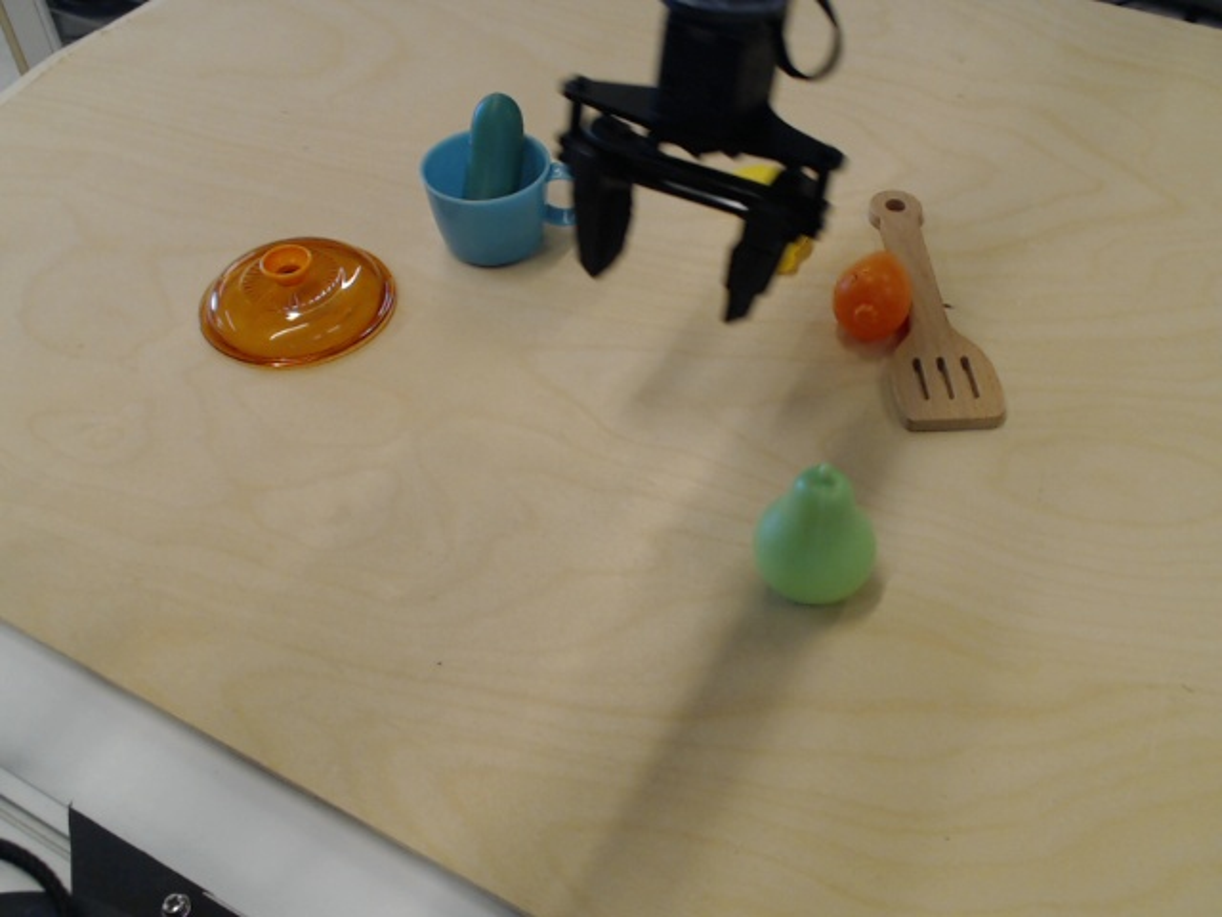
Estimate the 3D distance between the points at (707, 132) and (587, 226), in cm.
6.2
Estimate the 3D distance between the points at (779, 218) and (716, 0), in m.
0.07
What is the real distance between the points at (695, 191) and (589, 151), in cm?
4.0
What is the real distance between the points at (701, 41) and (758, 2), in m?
0.02
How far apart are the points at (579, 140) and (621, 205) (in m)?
0.04
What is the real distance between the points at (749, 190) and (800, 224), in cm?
2.2
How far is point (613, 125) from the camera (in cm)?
41.0
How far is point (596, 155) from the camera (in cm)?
40.5
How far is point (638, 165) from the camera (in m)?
0.41
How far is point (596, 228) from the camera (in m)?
0.42
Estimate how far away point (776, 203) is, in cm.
38.9
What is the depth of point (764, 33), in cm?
37.8
